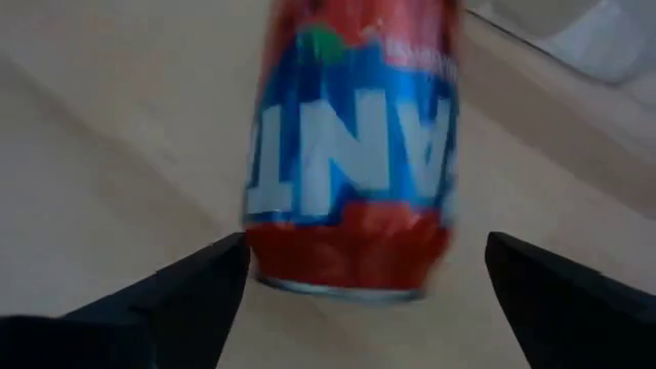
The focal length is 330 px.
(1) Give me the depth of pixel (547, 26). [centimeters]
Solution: It's 16.1 cm away.
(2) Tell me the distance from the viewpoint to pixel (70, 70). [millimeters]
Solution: 150 mm.
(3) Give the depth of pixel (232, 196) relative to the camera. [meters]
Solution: 0.144 m or so.
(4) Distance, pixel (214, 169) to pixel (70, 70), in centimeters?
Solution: That's roughly 8.2 cm.
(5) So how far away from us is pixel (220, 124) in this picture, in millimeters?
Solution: I'd estimate 149 mm.
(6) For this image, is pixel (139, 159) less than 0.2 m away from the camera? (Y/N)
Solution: Y.
